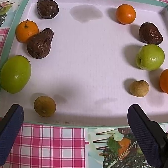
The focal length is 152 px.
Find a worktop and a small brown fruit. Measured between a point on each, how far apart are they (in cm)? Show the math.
Worktop: pixel (50, 152), depth ~ 16.2 cm
Small brown fruit: pixel (45, 105), depth ~ 17.2 cm
Difference in the image plane ~ 6.0 cm
Depth difference = 17.2 - 16.2 = 1.0 cm
Straight-line distance = sqrt(difference in the image plane**2 + depth difference**2) = sqrt(6.0**2 + 1.0**2) = 6.1 cm
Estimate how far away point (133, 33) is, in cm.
24.7
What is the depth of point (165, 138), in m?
0.07
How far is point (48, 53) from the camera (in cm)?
22.6
